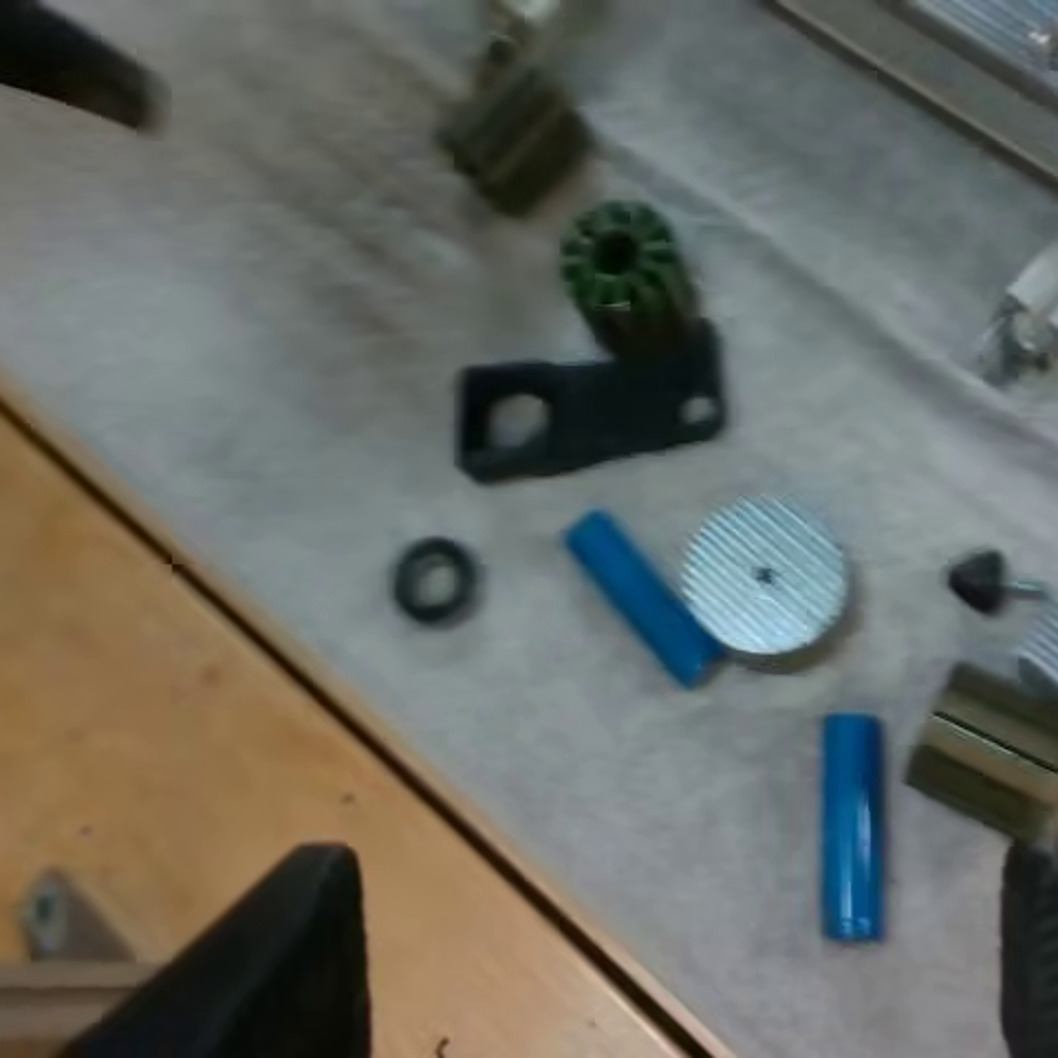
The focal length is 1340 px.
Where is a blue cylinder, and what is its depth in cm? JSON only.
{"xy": [851, 825], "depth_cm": 39.1}
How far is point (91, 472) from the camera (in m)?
0.51
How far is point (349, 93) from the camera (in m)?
0.52
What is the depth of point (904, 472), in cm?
43.2
